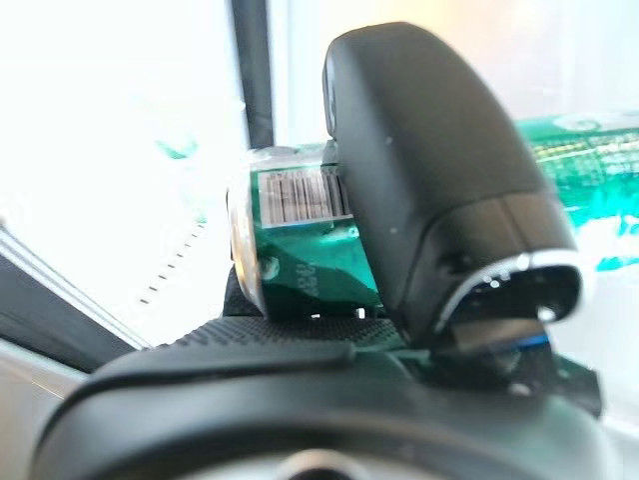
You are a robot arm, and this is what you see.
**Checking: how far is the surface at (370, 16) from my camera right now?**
Around 28.7 cm.

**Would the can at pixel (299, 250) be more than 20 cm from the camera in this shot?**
No

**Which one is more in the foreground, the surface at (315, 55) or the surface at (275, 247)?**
The surface at (275, 247) sits closer.

